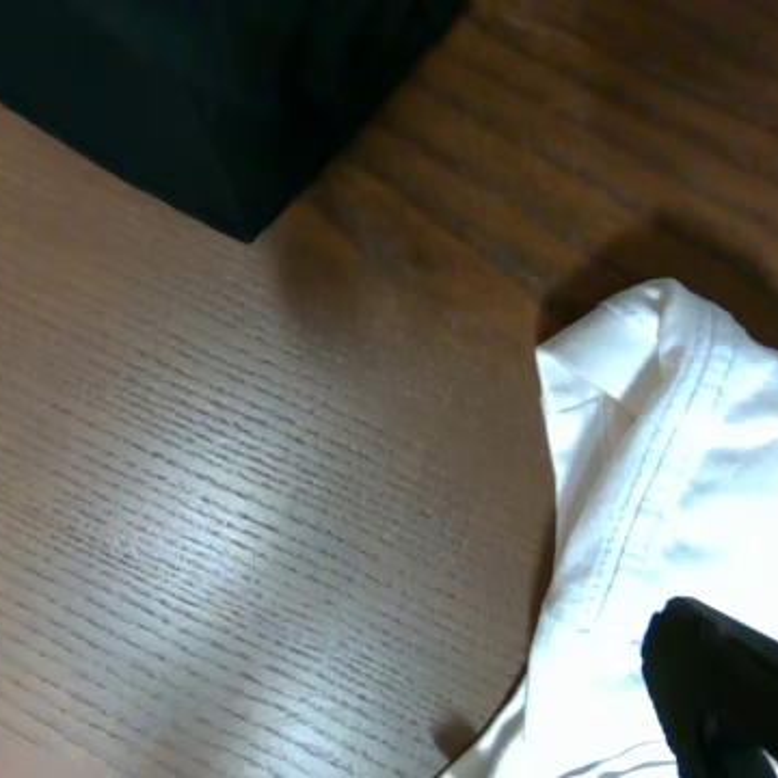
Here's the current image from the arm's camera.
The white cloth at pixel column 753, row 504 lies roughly 0.125 metres from the fingertips.
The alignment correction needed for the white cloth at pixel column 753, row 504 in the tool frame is 0.104 metres to the right and 0.025 metres down.
